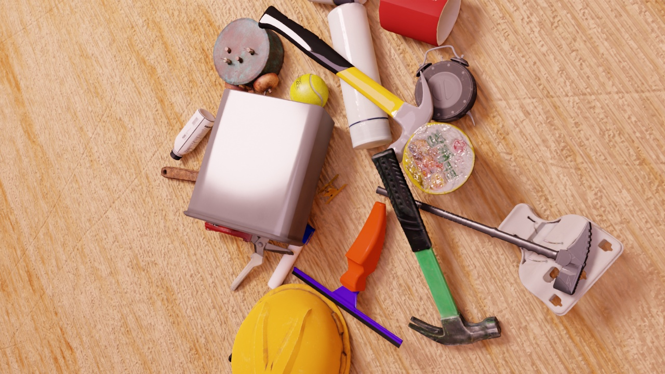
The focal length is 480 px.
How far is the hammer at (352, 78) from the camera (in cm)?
73.6
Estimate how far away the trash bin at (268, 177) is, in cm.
79.3
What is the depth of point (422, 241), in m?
0.694
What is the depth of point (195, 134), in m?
0.921
